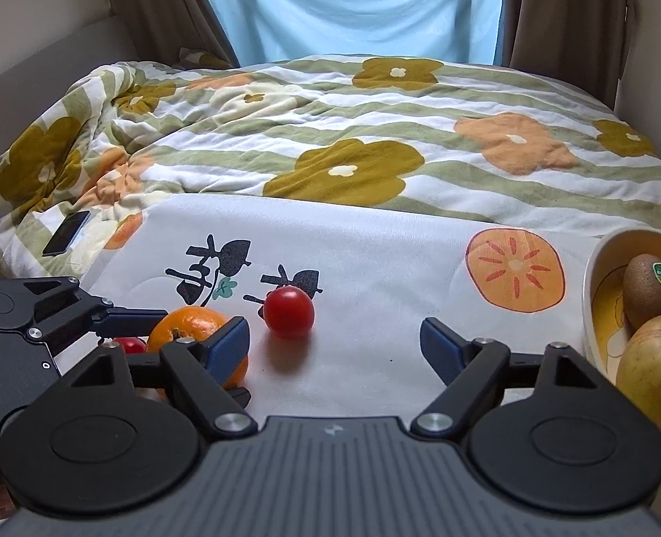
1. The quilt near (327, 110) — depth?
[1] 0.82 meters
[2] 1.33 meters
1
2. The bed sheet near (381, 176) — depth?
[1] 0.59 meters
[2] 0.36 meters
1
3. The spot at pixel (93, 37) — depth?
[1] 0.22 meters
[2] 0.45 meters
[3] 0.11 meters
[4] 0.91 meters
4
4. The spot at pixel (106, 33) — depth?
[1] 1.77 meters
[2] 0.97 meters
2
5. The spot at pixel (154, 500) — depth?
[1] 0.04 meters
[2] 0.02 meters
1
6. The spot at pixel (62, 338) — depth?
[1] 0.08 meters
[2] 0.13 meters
2
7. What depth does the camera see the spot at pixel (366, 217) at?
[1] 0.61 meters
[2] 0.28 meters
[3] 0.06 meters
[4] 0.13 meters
2
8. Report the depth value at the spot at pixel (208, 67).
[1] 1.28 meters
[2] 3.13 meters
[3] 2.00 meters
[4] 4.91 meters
1
